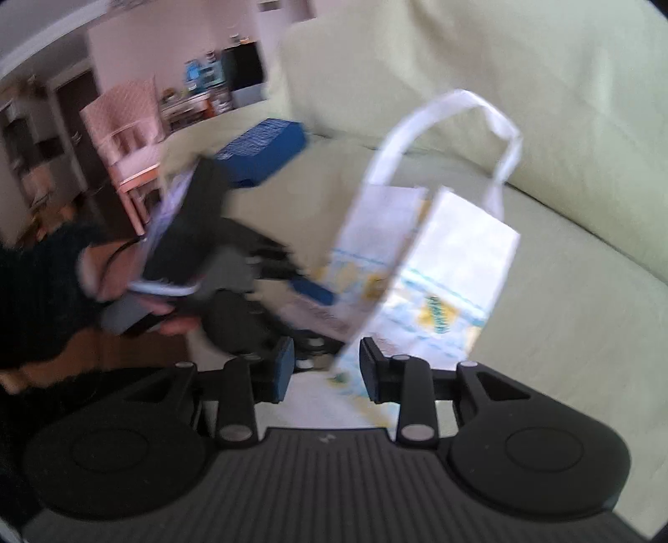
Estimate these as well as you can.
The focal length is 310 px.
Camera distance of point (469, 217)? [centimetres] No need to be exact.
26 cm.
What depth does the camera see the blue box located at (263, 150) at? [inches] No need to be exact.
29 in.
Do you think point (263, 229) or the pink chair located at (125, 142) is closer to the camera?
Point (263, 229).
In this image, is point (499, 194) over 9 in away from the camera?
Yes.
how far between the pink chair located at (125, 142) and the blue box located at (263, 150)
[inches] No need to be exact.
43 in.
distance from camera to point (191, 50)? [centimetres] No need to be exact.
234 cm.
